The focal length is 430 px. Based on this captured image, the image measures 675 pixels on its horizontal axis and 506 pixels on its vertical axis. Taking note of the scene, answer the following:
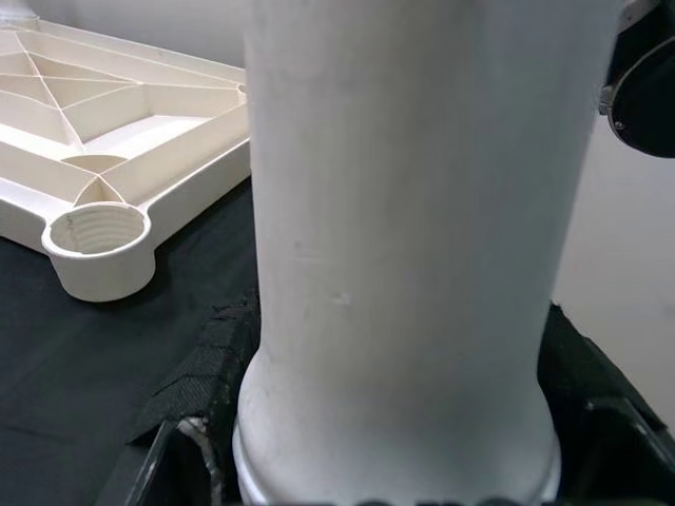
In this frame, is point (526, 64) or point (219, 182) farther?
point (219, 182)

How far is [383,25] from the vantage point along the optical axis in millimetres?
47

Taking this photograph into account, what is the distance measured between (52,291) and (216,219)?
0.124 metres

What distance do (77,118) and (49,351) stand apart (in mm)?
285

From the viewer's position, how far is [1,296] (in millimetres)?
256

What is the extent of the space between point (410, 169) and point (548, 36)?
2.1 centimetres

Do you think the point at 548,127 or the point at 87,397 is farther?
the point at 87,397

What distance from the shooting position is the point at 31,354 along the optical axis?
0.740 feet

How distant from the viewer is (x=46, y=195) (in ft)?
1.046

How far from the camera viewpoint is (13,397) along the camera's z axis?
20.5 centimetres

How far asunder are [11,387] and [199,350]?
0.203 m

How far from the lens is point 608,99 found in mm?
228

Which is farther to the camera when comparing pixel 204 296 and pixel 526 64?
pixel 204 296

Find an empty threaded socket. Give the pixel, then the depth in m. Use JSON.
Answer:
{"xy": [98, 234], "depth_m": 0.271}

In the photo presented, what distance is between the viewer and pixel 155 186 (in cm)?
35.5

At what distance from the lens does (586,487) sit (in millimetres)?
62

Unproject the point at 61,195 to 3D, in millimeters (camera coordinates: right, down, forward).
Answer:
(-207, -42, 315)

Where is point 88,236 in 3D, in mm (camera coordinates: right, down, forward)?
(-158, -10, 267)
